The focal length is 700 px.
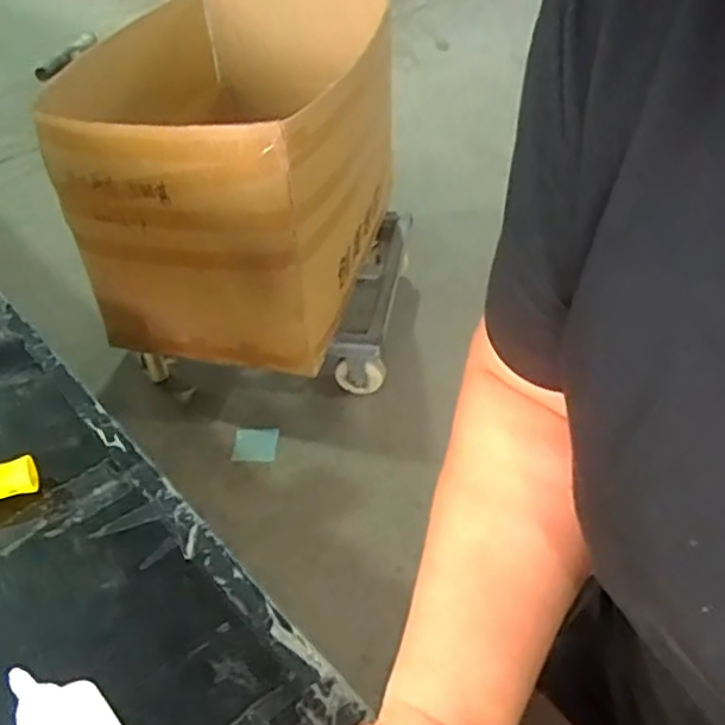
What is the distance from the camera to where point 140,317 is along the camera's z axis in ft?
5.211

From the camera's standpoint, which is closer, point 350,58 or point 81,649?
point 81,649

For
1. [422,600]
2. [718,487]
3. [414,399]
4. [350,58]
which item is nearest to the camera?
[718,487]

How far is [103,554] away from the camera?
459 millimetres

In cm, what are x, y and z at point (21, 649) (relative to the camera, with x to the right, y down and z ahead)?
(-20.6, 17.4, 40.5)

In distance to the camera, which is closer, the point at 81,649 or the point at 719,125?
the point at 719,125

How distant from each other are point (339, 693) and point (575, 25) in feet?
1.134

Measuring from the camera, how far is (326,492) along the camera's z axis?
1.587 metres

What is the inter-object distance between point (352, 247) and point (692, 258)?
144.7 cm

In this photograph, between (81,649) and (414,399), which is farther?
(414,399)

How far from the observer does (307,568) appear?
144.2cm

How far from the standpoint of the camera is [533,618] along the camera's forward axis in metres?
0.340

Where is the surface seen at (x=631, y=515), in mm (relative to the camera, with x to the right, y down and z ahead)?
(93, 53, 249)

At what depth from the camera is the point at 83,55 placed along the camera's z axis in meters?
1.615

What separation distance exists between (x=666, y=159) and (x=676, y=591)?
13.7 cm

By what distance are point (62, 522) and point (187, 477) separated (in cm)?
110.2

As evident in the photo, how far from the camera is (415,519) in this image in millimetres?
1526

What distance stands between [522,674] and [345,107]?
119.0cm

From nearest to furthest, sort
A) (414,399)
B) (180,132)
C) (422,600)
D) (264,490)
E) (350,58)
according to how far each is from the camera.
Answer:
(422,600) → (180,132) → (264,490) → (414,399) → (350,58)

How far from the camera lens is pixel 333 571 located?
4.718ft

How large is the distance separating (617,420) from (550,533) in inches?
4.90

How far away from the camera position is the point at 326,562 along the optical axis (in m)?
1.454

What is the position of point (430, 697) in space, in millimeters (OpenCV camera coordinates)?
(31, 154, 324)
